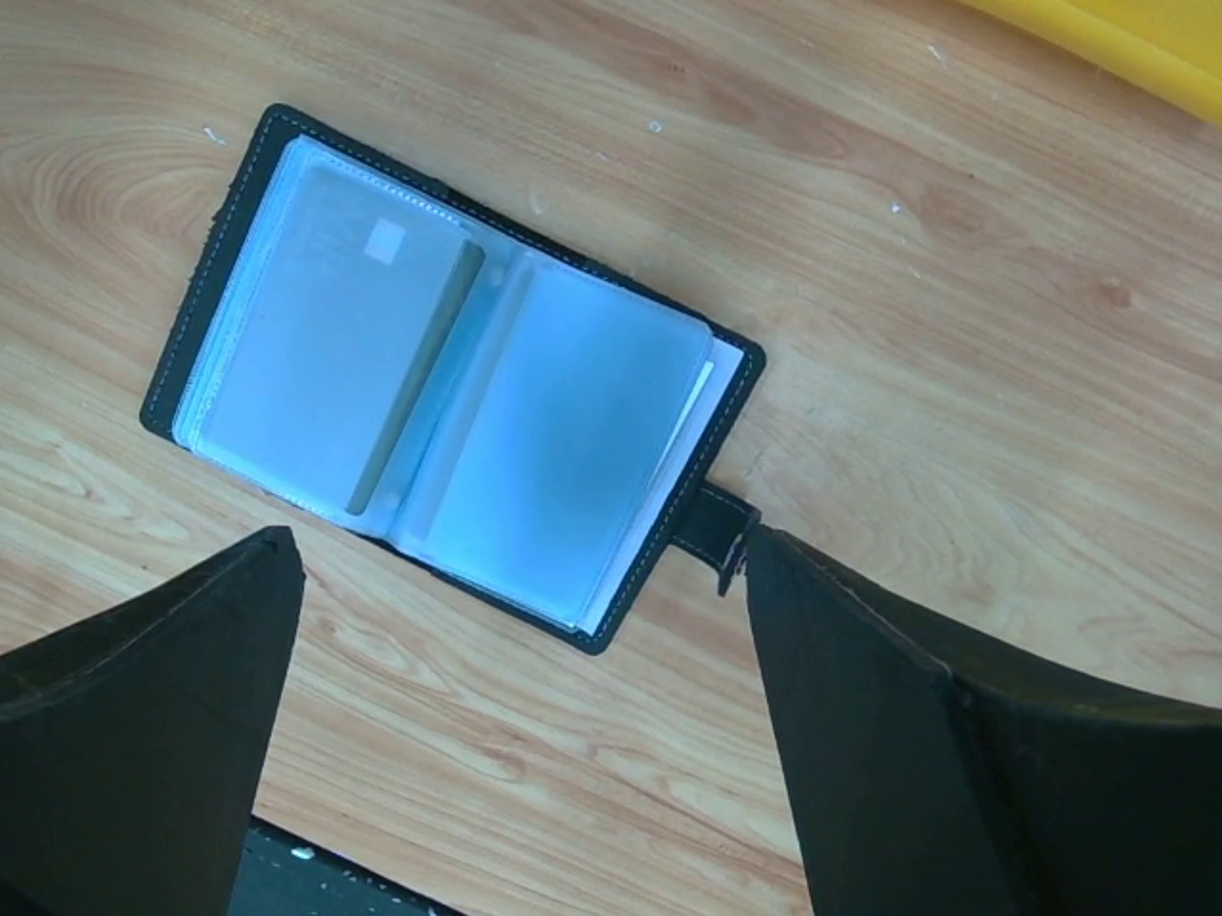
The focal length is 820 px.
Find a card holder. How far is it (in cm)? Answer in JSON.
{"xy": [509, 354], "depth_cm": 23.0}
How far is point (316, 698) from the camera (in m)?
0.27
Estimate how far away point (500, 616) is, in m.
0.25
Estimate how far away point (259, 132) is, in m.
0.23
